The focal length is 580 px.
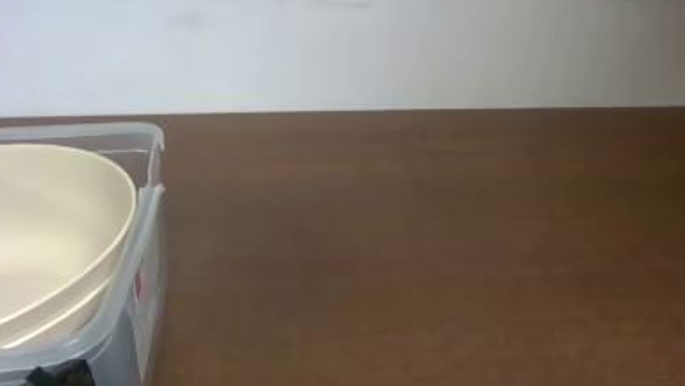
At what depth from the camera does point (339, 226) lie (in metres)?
0.440

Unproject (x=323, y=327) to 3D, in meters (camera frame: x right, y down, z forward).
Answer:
(-0.010, 0.080, 0.346)

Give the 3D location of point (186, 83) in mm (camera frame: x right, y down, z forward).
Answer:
(-160, -114, 606)

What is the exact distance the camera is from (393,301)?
0.366 m

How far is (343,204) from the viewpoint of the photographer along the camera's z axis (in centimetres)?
46.5

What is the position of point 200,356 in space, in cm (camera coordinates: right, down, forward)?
(-7.8, 9.0, 32.8)

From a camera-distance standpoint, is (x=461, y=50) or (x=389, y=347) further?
(x=461, y=50)

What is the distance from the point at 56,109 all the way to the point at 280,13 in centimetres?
25.5

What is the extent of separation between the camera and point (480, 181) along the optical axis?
499mm

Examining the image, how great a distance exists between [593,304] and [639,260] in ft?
0.232

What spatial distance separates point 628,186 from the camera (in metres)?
0.492

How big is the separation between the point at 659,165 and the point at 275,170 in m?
0.359

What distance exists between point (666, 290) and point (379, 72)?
35.3 cm

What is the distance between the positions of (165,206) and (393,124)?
0.252 meters

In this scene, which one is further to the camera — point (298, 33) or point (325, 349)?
point (298, 33)

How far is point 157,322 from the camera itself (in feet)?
1.122

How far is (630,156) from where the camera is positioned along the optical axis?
543mm

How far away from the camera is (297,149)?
1.807 feet

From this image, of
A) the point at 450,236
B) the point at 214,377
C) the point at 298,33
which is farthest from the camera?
the point at 298,33

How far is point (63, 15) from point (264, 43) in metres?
0.191

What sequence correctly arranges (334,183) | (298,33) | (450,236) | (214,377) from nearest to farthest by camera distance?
(214,377) → (450,236) → (334,183) → (298,33)

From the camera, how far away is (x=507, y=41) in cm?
60.0

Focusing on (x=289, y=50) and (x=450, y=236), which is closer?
(x=450, y=236)
